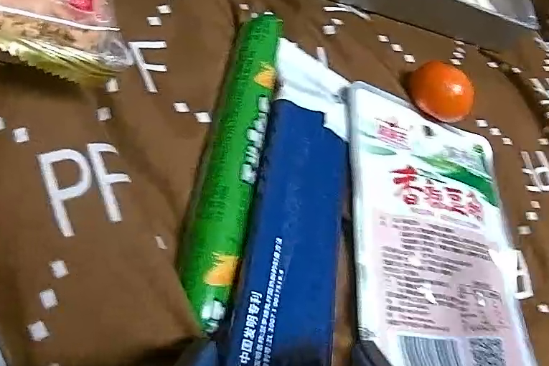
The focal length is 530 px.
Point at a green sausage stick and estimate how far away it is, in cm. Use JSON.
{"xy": [208, 257], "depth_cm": 16.7}
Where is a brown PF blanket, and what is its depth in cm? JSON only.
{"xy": [112, 230], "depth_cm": 15.1}
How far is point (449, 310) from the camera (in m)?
0.21
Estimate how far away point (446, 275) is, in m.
0.22
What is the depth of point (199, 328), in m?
0.16
